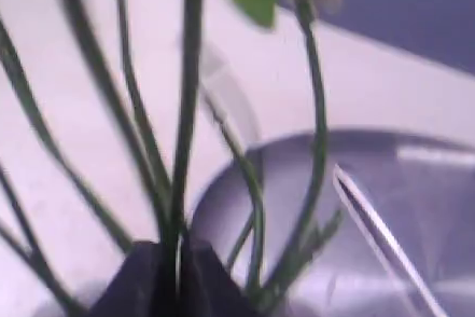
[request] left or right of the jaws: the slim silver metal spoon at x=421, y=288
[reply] right
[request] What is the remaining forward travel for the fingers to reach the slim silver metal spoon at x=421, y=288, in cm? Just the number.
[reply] 12.8
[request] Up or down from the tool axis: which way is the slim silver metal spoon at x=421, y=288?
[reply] down
